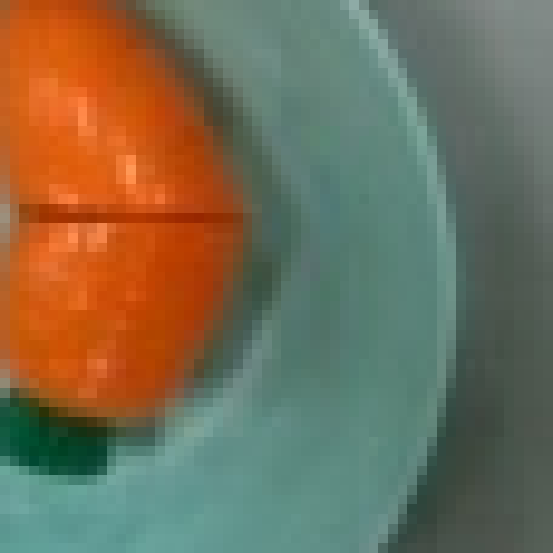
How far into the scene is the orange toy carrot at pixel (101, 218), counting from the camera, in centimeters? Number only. 22.2
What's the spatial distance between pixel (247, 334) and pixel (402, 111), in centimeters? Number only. 6.3
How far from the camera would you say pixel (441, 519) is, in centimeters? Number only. 25.3
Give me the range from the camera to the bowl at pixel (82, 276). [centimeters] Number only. 22.0
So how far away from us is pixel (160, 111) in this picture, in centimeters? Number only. 22.5
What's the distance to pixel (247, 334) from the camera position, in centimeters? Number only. 25.1
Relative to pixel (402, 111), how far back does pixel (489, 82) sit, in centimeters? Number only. 4.5
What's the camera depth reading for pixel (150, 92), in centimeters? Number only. 22.6
